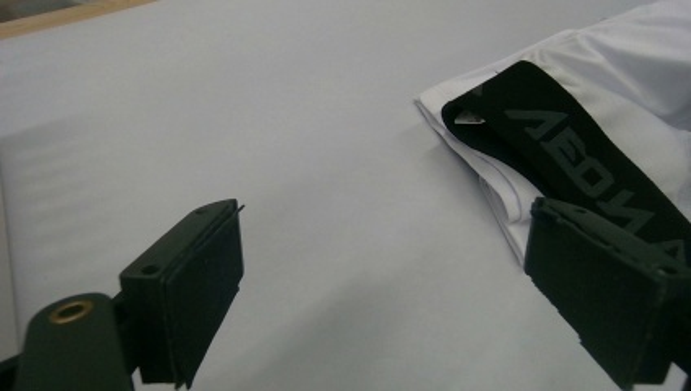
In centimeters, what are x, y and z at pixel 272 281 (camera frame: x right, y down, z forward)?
(-3.1, 3.6, 14.8)

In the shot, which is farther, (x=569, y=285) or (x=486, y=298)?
(x=486, y=298)

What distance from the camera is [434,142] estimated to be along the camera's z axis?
0.658 ft

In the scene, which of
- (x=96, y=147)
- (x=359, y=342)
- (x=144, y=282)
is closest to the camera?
(x=144, y=282)

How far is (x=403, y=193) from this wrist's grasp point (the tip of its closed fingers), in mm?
68

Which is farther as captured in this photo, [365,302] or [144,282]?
[365,302]

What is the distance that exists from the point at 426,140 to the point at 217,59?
0.541 ft

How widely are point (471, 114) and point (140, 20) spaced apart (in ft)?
0.949

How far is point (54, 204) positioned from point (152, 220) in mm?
53

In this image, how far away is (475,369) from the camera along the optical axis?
12.7 centimetres

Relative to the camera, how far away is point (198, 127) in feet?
0.688

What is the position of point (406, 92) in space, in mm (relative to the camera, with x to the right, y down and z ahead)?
(39, -68, 231)

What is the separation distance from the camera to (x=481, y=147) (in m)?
0.161

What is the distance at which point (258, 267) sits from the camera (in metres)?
0.152

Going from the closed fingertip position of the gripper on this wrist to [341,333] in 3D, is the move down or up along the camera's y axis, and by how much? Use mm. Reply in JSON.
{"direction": "down", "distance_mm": 45}

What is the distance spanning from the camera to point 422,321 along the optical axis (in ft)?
0.451

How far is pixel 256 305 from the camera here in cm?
14.2

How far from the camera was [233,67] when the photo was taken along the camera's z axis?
0.820ft

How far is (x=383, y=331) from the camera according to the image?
0.135 metres

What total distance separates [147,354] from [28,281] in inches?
5.08

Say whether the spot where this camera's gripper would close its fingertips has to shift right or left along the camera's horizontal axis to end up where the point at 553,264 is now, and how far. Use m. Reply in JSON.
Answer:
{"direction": "right", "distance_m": 0.040}

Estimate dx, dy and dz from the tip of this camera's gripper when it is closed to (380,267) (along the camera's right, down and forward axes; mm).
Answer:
(5, 24, 38)

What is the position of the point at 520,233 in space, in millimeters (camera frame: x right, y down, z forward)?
(79, 17, 159)

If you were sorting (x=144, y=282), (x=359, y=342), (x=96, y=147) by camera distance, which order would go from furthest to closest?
1. (x=96, y=147)
2. (x=359, y=342)
3. (x=144, y=282)

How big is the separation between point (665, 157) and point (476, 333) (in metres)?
0.120

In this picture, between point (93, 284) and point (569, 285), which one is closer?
point (569, 285)

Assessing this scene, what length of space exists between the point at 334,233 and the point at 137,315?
0.346 feet
